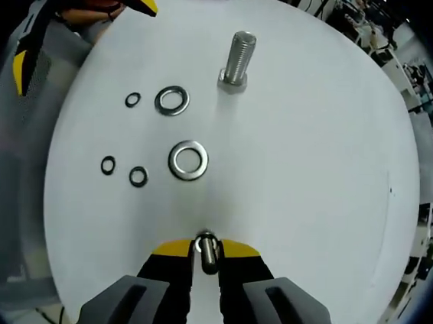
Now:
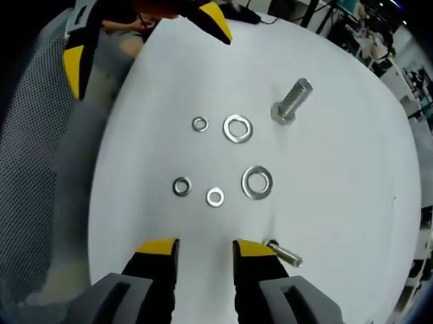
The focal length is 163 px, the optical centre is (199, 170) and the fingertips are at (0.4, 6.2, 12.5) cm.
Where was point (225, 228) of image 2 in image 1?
[149, 211]
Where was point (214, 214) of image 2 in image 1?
[137, 194]
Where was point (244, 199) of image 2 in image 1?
[172, 179]
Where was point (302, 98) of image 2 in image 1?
[246, 55]
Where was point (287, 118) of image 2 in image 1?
[236, 85]
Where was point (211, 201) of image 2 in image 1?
[135, 180]
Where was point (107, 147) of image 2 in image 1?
[57, 133]
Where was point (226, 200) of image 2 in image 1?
[150, 180]
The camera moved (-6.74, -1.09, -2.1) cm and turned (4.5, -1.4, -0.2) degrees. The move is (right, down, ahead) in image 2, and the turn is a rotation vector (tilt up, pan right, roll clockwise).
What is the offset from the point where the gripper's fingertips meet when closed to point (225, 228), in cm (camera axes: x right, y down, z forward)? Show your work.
In image 1: (149, 211)
Lens distortion: small
Without the rotation = (149, 211) rotated by (-4.5, 1.4, 0.2) degrees = (152, 224)
Parallax in x = 152 - 225 = -73 px
Pixels from centre = 152 - 199 = -47 px
Depth = (focal length × move right - pixels from centre × move ahead) / parallax = (163 × (-6.74) - (-47) × (-2.1)) / (-73) = (-1098.62 - 98.7) / (-73) = -1197.32 / (-73) = 16.4 cm
Right of the camera ≈ 2.7 cm
Down from the camera ≈ 6.2 cm
Offset = (right, down, depth) - fingertips = (2.7, 6.2, 16.4) - (0.4, 6.2, 12.5) = (2.3, 0.0, 3.9) cm
If I closed now, would that point be between the fingertips? no
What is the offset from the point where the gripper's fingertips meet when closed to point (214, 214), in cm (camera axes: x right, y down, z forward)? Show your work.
In image 1: (137, 194)
Lens distortion: small
Without the rotation = (137, 194) rotated by (-4.5, 1.4, 0.2) degrees = (141, 207)
Parallax in x = 141 - 214 = -73 px
Pixels from centre = 141 - 199 = -58 px
Depth = (focal length × move right - pixels from centre × move ahead) / parallax = (163 × (-6.74) - (-58) × (-2.1)) / (-73) = (-1098.62 - 121.8) / (-73) = -1220.42 / (-73) = 16.7 cm
Right of the camera ≈ 1.6 cm
Down from the camera ≈ 4.7 cm
Offset = (right, down, depth) - fingertips = (1.6, 4.7, 16.7) - (0.4, 6.2, 12.5) = (1.2, -1.5, 4.2) cm
If I closed now, would that point be between the fingertips? no
